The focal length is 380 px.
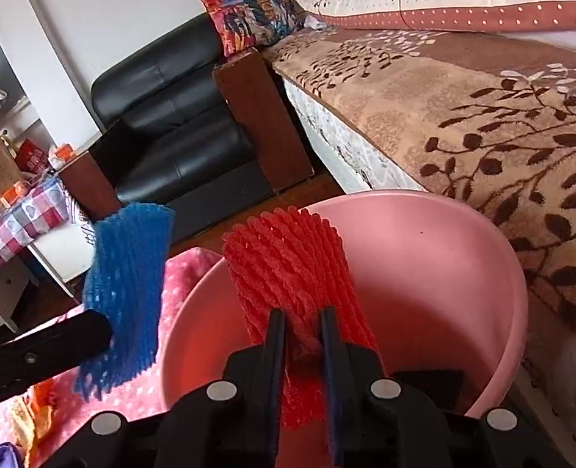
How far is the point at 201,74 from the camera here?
1.576 m

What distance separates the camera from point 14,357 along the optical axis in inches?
3.99

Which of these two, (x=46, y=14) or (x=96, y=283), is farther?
(x=46, y=14)

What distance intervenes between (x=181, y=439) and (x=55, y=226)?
1.668 m

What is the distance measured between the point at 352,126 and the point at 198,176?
90.3cm

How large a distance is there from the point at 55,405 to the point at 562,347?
42.7cm

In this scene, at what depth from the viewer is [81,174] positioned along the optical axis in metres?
1.269

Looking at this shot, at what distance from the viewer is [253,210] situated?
1.442m

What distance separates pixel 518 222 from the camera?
22.8cm

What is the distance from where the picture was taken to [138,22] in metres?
1.598

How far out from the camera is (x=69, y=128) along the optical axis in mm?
1729

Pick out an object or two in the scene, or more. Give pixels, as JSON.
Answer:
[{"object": "red foam net", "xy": [291, 275]}]

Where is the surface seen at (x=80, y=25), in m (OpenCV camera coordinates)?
(-1.114, -1.088, 1.550)

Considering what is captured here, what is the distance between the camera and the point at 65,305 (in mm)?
1585

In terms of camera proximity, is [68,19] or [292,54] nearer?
[292,54]

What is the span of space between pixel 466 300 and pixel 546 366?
113mm

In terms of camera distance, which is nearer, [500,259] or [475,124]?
[500,259]

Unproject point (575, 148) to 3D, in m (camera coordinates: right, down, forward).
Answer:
(0.220, -0.065, 0.222)
